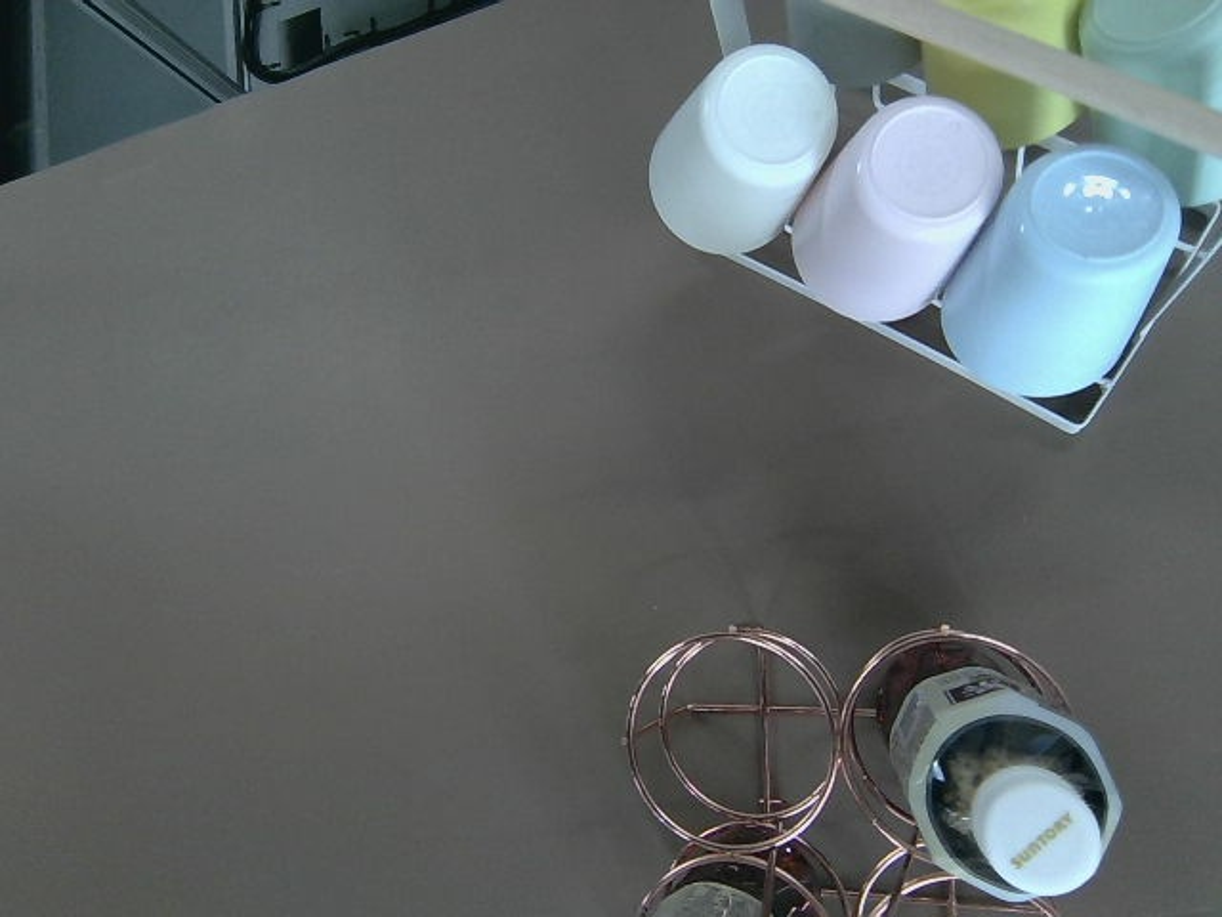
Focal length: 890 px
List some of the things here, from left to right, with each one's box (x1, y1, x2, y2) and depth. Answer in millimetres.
- pale pink cup: [792, 96, 1002, 323], 313 mm
- glass bottle: [878, 642, 1121, 902], 277 mm
- light blue cup: [941, 145, 1180, 397], 293 mm

